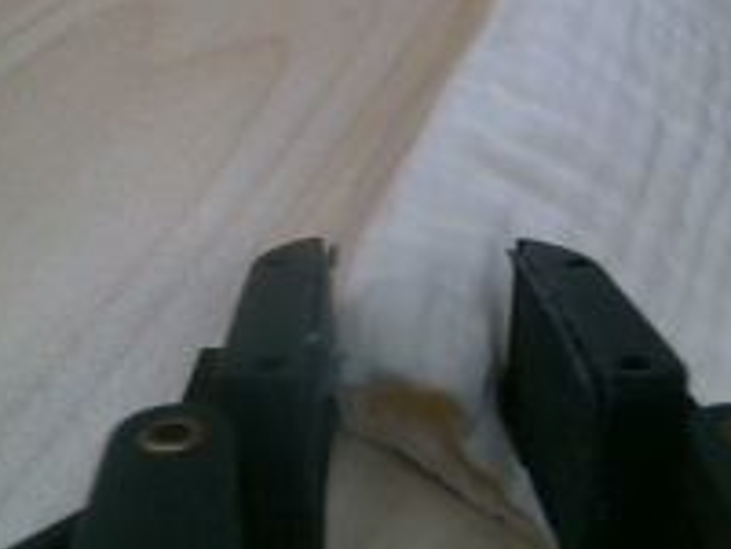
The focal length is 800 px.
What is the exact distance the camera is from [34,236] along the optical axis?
111 millimetres

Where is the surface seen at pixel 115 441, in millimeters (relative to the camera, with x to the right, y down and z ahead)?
(-21, 14, 67)

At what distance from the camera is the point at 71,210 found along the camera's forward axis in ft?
0.374

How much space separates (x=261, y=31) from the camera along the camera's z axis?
0.452 ft

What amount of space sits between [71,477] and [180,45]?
72mm

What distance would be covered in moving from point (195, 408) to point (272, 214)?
5.7cm

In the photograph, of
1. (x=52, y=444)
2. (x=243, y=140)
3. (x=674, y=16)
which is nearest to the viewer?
(x=52, y=444)

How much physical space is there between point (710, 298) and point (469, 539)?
0.163 feet

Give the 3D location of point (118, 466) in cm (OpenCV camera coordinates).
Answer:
(-2.0, 1.6, 6.4)

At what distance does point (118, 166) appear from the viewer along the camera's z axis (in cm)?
11.9

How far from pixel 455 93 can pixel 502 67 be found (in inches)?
0.41

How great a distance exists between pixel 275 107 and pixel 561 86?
0.151 ft

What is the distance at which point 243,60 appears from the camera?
0.134m

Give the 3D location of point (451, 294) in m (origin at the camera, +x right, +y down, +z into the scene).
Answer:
(0.010, 0.002, 0.094)

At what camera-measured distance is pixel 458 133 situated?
0.363ft

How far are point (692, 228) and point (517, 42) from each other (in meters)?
0.040

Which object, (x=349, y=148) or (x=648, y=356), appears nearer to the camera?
(x=648, y=356)

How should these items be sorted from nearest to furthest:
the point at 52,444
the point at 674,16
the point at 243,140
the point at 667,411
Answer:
the point at 667,411
the point at 52,444
the point at 243,140
the point at 674,16

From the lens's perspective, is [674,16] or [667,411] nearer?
[667,411]

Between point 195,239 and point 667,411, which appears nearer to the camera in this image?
point 667,411

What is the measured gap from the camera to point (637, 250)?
112 millimetres

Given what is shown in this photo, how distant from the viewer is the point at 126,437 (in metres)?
0.067

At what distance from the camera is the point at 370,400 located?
3.50 inches
